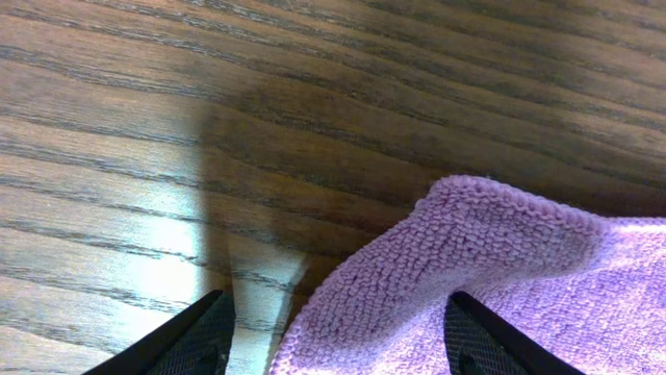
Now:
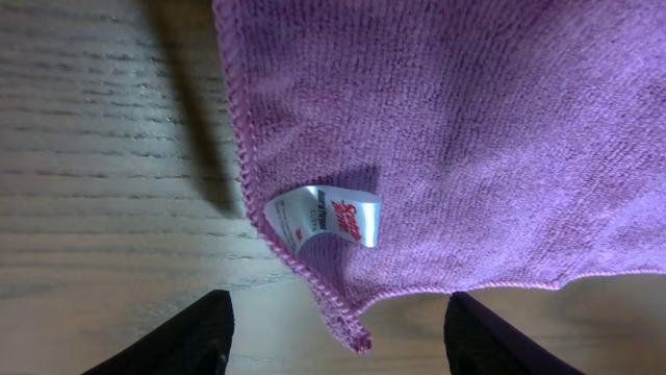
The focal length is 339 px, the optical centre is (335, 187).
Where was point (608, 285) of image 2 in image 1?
out of view
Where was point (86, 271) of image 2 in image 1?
out of view
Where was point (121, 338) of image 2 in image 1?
out of view
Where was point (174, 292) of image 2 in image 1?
out of view
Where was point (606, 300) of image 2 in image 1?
out of view
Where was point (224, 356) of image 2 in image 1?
on the gripper
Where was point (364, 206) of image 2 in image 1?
out of view
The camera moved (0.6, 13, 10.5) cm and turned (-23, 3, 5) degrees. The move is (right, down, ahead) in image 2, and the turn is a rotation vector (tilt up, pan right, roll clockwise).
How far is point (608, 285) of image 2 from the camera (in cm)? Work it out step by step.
Match in image 1: out of view, so can't triangulate
Estimated depth ≈ 18.1 cm
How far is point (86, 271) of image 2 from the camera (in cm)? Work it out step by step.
Match in image 1: out of view, so can't triangulate
Estimated depth ≈ 11.2 cm
